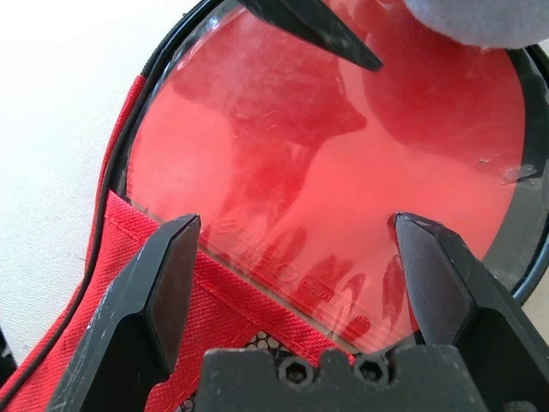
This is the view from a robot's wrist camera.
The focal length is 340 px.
Give me the range from the camera to point x=413, y=105.
Options: 114 centimeters | 14 centimeters | 29 centimeters | 57 centimeters
14 centimeters

What is the depth value of point x=290, y=305?
Options: 6 centimeters | 3 centimeters | 26 centimeters | 13 centimeters
13 centimeters

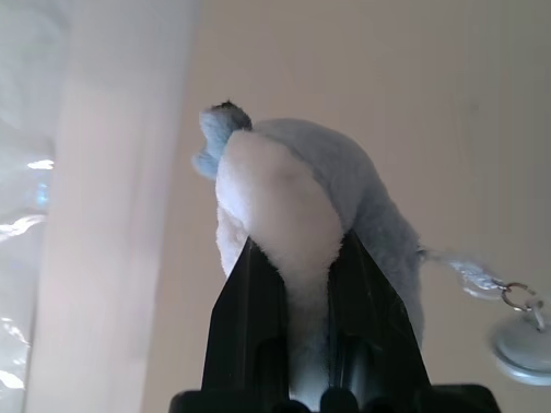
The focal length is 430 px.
Give me the range from the camera to point x=395, y=267.
Options: 8 centimeters | 13 centimeters
13 centimeters

What is the depth value of point x=271, y=226?
Options: 11 centimeters | 22 centimeters | 32 centimeters | 16 centimeters
11 centimeters

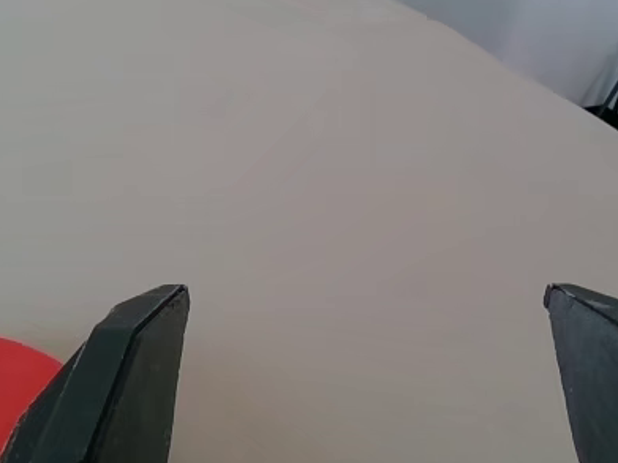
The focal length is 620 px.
Give me the range from the camera to point x=168, y=297.
Options: 12 centimeters | 22 centimeters | 43 centimeters
12 centimeters

What is the depth value of point x=108, y=372?
Options: 9 centimeters | 5 centimeters
9 centimeters

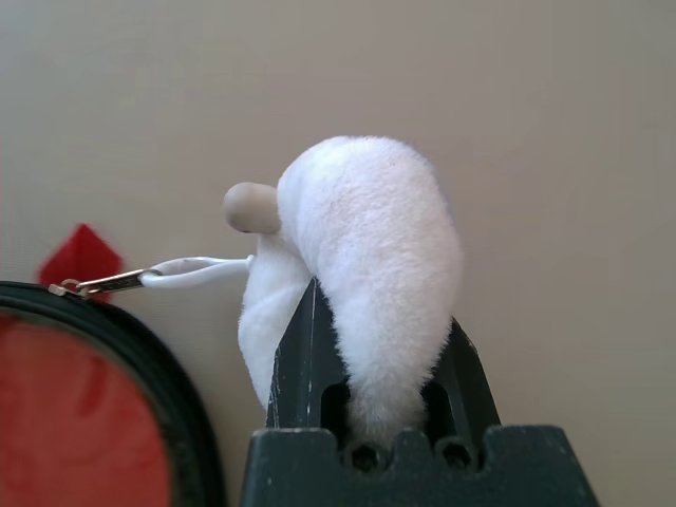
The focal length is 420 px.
Give me the range from the camera to point x=277, y=229.
Options: 23 centimeters | 61 centimeters | 37 centimeters | 14 centimeters
14 centimeters

What is the depth value of the fluffy white pouch near x=359, y=243?
Options: 2 centimeters | 5 centimeters | 19 centimeters | 9 centimeters
9 centimeters

